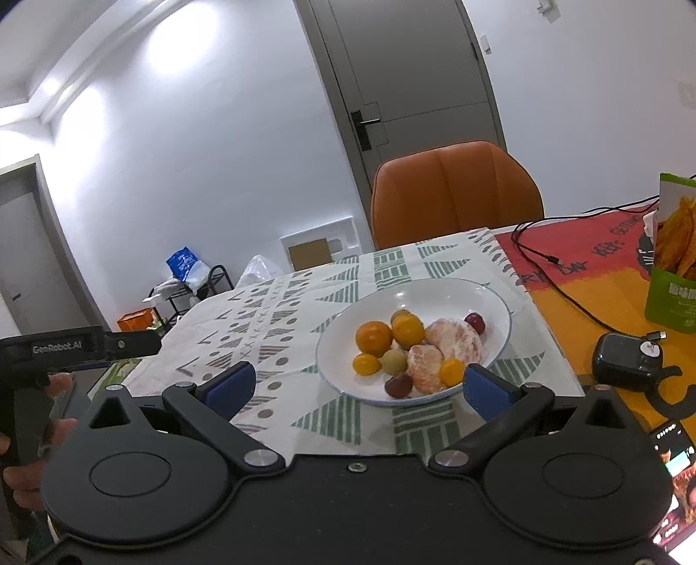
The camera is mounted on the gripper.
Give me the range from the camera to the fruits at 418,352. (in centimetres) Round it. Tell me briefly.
From the viewpoint of this photo, the fruits at 418,352 is 31 centimetres away.

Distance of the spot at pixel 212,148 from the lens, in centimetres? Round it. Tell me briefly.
From the viewpoint of this photo, the spot at pixel 212,148 is 170 centimetres away.

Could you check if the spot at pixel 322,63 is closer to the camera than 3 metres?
yes

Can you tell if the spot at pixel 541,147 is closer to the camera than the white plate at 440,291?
no

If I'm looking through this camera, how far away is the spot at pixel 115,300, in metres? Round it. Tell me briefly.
The camera sees the spot at pixel 115,300 at a depth of 2.26 metres.

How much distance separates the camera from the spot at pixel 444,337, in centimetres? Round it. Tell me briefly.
The range from the camera to the spot at pixel 444,337 is 32 centimetres.

